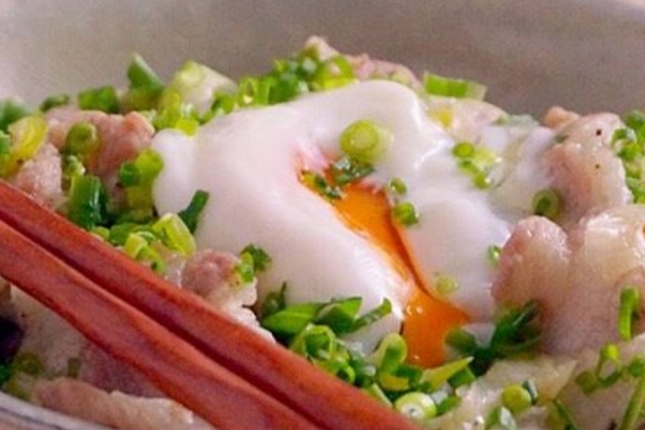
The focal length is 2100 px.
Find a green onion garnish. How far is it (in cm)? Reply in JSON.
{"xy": [452, 87], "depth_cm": 38.1}
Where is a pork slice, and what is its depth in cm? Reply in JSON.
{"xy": [587, 167], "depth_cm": 33.8}
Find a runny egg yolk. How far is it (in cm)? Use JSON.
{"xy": [394, 246], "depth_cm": 33.4}
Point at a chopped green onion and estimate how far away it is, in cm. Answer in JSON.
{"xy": [638, 402], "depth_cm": 30.3}
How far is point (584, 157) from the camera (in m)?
0.339
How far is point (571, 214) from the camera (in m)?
0.338
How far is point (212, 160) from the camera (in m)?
0.339
